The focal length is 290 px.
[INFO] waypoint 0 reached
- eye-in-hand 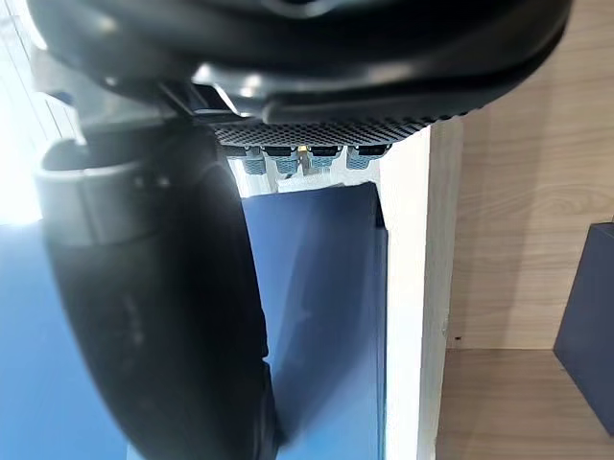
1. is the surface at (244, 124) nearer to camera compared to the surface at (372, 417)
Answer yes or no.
yes
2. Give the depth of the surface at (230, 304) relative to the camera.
The depth is 6.5 cm.
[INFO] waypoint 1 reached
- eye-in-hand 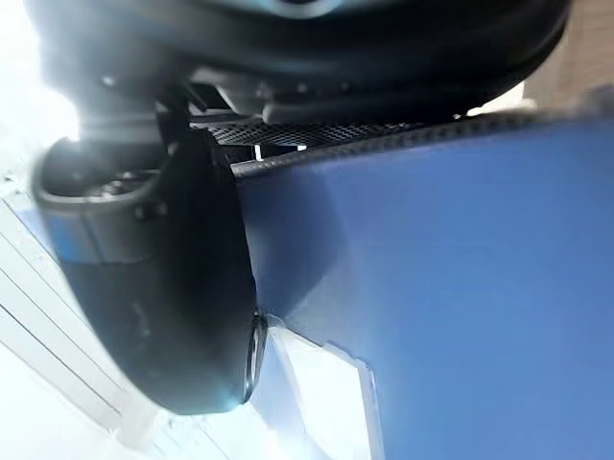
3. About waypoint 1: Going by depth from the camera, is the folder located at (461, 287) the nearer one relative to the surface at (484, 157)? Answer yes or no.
no
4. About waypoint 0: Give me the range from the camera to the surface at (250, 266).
7.5 cm from the camera.
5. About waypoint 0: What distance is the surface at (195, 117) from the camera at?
Somewhere near 6.1 cm.
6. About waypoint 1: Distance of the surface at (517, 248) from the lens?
The surface at (517, 248) sits about 5.2 cm away.
